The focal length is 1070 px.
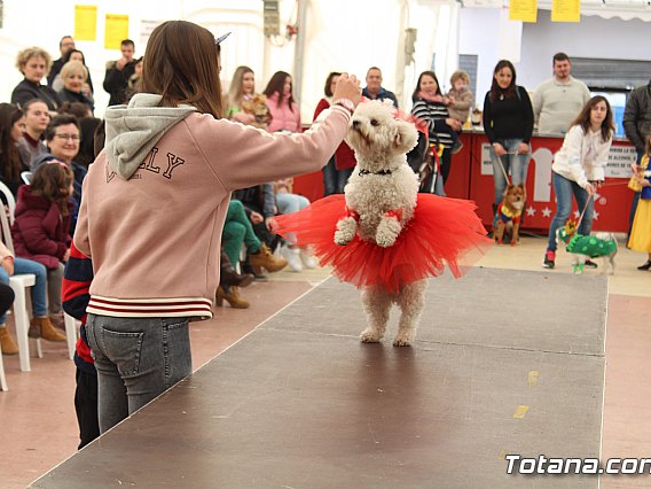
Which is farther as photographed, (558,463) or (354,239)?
(354,239)

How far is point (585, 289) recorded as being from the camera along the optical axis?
14.2 ft

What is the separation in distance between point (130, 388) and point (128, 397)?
0.03m

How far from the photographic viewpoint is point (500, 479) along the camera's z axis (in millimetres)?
2059

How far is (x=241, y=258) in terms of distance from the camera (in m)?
7.86

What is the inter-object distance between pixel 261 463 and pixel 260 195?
19.5 ft

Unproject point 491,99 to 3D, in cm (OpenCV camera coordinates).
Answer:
(160, -140, 1040)

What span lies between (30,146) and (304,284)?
2.50 metres

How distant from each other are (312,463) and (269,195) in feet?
19.5

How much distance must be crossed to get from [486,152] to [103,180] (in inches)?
349

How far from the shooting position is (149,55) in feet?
8.11

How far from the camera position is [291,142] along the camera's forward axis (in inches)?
97.6

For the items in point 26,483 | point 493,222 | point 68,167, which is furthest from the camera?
point 493,222

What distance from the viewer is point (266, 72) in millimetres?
10611

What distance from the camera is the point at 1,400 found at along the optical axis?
4732 millimetres

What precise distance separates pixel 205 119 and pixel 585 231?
7120mm

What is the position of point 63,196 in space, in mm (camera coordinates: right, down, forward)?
(-1369, -249, 5596)

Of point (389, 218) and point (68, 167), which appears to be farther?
point (68, 167)

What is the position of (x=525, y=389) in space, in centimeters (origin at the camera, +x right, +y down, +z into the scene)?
(51, 37, 275)

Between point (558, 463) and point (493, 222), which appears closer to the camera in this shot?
point (558, 463)

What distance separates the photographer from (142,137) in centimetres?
241

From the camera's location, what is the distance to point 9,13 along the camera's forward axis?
1016 cm

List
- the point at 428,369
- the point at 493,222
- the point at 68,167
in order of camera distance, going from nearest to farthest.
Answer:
the point at 428,369 < the point at 68,167 < the point at 493,222
